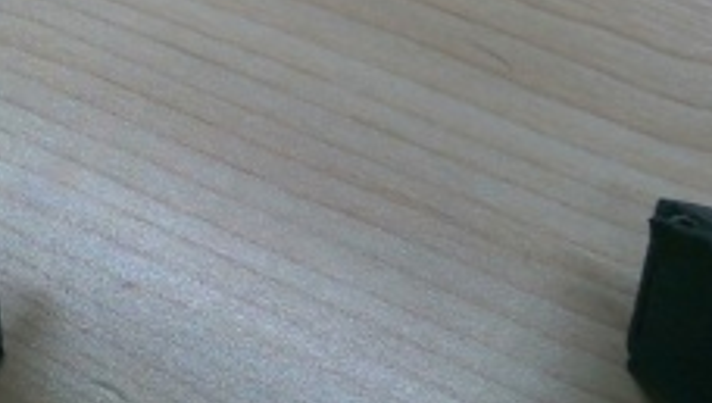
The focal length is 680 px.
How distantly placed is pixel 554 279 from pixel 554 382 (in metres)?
0.015

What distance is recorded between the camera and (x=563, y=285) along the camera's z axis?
0.107 metres

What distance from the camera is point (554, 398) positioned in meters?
0.099

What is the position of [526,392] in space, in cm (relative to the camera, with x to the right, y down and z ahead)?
(2.3, 2.6, 9.9)

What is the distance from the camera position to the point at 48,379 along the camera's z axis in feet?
0.296

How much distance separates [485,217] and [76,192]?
64 mm

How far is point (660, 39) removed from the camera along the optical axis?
0.129m

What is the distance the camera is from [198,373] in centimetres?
9.4

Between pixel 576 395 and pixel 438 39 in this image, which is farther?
pixel 438 39

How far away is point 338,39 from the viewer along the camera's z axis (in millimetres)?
121

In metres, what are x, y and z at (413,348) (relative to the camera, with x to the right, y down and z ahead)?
(0.008, 0.021, 0.099)

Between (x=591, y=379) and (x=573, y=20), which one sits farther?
(x=573, y=20)

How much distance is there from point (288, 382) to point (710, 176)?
0.075 metres

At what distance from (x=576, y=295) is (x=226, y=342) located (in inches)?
2.04

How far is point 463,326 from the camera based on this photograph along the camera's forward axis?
102mm

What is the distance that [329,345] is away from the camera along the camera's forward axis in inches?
3.86

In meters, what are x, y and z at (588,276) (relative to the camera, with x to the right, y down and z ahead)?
(0.034, 0.011, 0.108)

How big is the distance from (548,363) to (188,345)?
0.166 feet

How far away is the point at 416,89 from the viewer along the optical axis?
0.119m

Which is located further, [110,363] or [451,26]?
[451,26]
